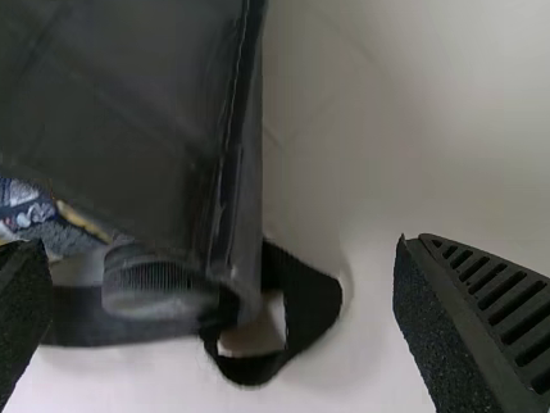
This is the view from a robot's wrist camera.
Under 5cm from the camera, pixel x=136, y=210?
Nope
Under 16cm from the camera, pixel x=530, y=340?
Yep
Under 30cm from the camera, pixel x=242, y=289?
Yep
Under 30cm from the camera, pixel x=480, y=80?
Yep
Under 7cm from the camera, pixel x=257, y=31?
Nope
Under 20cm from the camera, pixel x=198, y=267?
Yep
